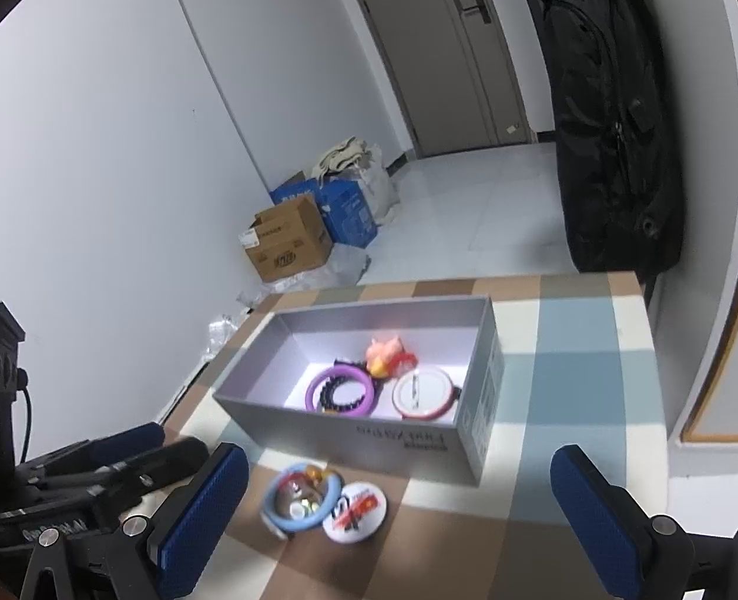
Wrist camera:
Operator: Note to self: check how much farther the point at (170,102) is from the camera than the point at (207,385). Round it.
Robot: 63 cm
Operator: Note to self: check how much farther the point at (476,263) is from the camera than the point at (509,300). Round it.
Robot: 86 cm
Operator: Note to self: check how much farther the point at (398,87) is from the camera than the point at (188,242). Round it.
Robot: 112 cm
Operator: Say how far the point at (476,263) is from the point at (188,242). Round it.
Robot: 97 cm
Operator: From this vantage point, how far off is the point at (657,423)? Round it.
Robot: 15 cm
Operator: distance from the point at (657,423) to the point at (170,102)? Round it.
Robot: 145 cm
